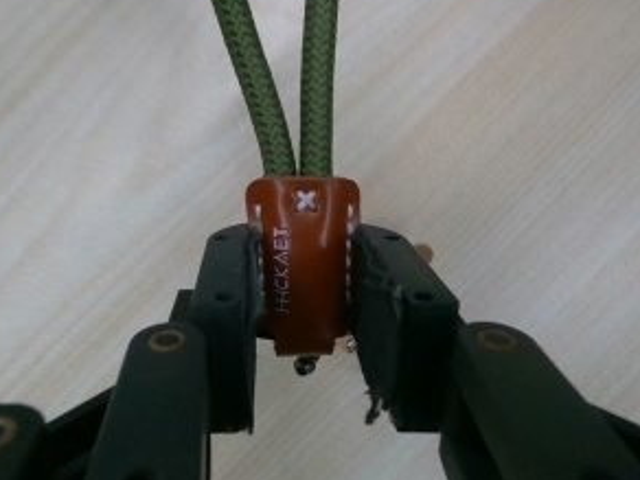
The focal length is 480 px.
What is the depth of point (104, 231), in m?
0.16
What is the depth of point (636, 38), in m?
0.16
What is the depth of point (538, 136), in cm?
16.3
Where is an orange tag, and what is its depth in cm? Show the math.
Location: (301, 209)
Edge pixels: (302, 178), (302, 353)
Apparent size = 353 - 178 = 175 px
Physical size ≈ 3.5 cm
Depth = focal length · physical size / apparent size = 480 · 3.5 / 175 = 9.6 cm
